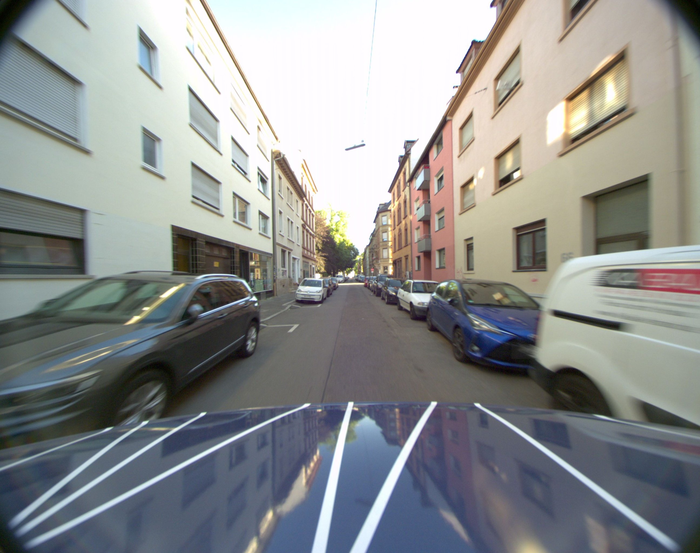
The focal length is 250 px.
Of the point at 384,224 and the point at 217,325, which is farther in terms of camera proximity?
the point at 384,224

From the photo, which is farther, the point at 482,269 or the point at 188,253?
the point at 482,269

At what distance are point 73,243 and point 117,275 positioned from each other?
1.10 m

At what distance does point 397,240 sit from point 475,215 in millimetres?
21594

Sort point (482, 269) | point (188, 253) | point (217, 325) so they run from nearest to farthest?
point (217, 325)
point (188, 253)
point (482, 269)

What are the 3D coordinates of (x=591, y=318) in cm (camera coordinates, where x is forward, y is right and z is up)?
(215, 210, -34)

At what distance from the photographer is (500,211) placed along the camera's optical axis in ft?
33.3

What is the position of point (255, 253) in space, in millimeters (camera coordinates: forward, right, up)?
(14383, -5593, 1475)

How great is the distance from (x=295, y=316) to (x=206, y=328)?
24.2ft

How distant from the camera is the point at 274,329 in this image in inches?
330

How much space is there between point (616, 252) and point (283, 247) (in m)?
18.7

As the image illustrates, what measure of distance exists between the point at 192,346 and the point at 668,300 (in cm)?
445

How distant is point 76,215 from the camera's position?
515 centimetres

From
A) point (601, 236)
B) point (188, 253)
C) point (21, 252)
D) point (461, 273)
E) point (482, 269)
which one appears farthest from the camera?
point (461, 273)

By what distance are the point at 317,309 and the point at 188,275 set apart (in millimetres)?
6116

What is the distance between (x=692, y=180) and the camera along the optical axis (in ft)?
14.5

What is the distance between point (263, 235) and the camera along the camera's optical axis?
53.6 feet

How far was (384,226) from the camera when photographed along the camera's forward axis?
51.7m

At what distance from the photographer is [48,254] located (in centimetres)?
486

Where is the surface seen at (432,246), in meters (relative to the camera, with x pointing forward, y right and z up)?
(19.01, 6.26, 2.57)

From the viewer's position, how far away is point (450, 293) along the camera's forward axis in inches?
221

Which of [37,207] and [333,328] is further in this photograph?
[333,328]

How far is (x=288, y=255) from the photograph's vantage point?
22096 millimetres
